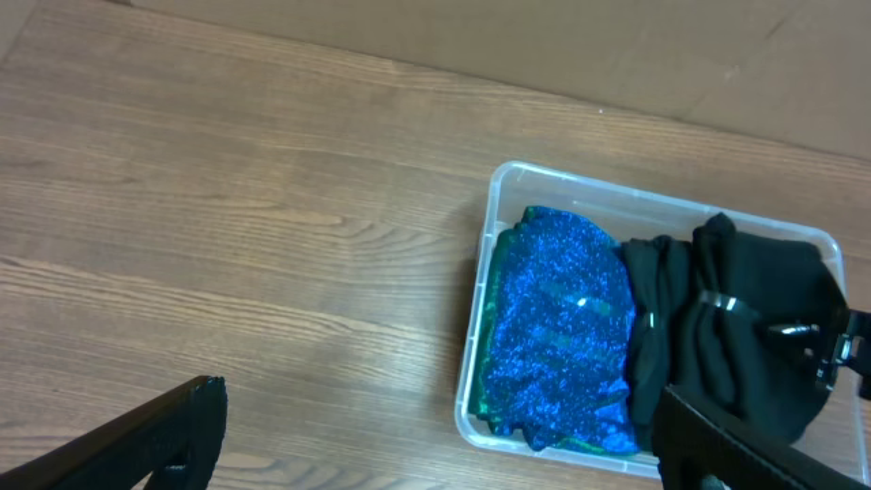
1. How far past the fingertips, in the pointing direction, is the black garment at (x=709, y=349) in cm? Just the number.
26.1
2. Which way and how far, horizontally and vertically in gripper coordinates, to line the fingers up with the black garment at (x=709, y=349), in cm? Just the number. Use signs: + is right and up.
[+25.7, -19.8]
